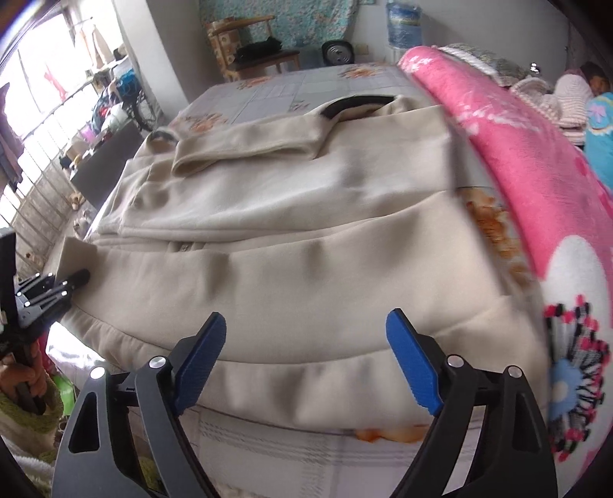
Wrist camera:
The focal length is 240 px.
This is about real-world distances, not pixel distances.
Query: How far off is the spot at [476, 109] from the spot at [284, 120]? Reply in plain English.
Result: Straight line: 11.7 inches.
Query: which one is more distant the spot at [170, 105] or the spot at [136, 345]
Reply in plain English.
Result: Looks like the spot at [170, 105].
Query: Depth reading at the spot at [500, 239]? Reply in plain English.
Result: 5.4 inches or so.
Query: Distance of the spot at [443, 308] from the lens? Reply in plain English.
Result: It's about 4.7 inches away.
